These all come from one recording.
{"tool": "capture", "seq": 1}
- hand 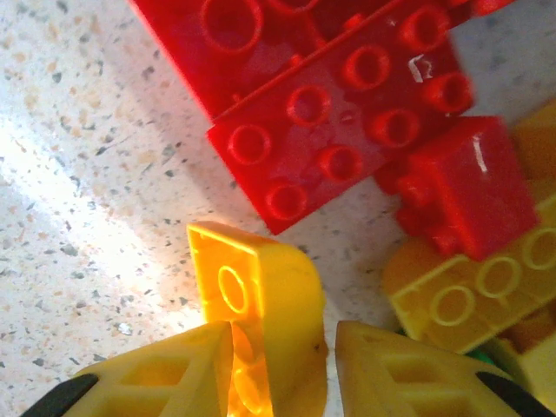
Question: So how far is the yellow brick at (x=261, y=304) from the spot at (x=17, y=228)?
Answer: They're about 3.0in apart.

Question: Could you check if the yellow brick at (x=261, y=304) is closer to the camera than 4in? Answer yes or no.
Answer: Yes

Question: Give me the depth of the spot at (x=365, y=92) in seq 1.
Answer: Depth: 3.1in.

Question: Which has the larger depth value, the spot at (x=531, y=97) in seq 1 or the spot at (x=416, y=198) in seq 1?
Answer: My answer is the spot at (x=531, y=97) in seq 1.

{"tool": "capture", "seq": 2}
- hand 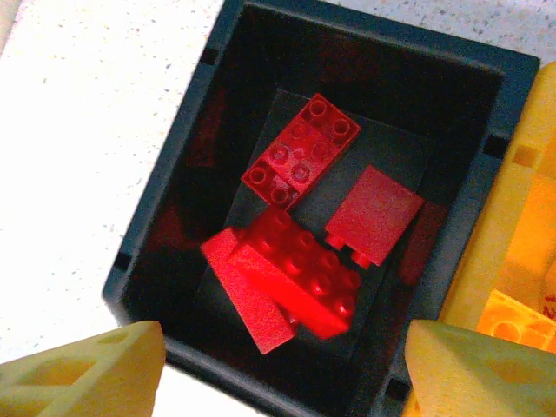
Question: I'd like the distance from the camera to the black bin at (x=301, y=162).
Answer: That's 7.2in.

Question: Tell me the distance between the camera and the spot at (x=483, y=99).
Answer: Somewhere near 5.1in.

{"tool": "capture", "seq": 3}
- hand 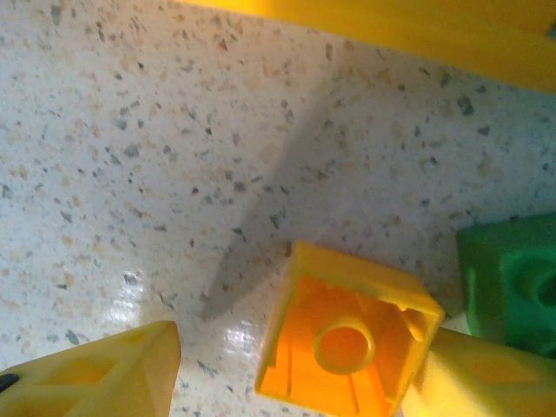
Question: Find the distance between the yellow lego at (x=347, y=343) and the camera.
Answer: Close to 3.2in.

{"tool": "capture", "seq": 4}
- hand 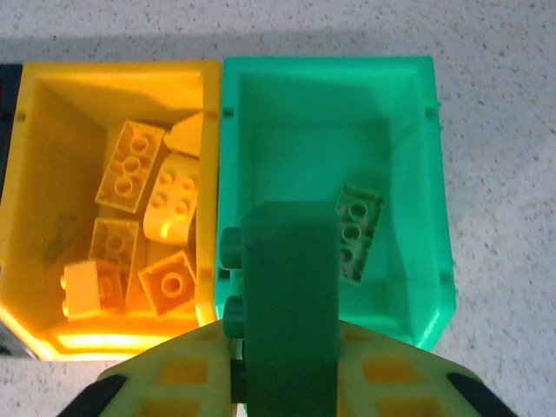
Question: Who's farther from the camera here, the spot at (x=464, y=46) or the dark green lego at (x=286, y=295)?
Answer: The spot at (x=464, y=46), I'd say.

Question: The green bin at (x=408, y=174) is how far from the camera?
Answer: 8.0in or so.

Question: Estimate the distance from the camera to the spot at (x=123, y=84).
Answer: Close to 8.1in.

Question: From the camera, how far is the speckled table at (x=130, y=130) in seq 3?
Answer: Approximately 3.4in.

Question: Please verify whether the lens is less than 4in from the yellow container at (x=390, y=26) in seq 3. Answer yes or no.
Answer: Yes

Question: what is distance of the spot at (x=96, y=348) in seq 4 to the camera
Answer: About 8.3in from the camera.

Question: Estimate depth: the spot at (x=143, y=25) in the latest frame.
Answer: That's 11.5in.

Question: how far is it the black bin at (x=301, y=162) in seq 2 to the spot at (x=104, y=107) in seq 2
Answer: They're about 5.9in apart.

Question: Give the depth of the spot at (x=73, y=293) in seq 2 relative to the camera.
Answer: 8.9in, roughly.

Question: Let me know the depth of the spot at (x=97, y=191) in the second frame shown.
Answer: About 9.0in.

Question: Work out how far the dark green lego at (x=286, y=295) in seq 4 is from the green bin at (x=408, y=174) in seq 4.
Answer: About 6.3in.

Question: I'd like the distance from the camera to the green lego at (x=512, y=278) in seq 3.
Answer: It's 2.8in away.

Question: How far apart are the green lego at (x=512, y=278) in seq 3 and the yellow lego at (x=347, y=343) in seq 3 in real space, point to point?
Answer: Roughly 1.5in.

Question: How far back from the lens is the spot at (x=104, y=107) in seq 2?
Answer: It's about 9.2in away.

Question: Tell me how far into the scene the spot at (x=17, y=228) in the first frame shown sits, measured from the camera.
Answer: Around 3.8in.

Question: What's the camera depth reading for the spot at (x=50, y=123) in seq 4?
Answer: Maybe 8.3in.

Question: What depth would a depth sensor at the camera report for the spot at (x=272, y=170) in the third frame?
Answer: The depth is 3.4in.

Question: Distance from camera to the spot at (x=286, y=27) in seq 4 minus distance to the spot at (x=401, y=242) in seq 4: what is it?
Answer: I'd say 2.8in.

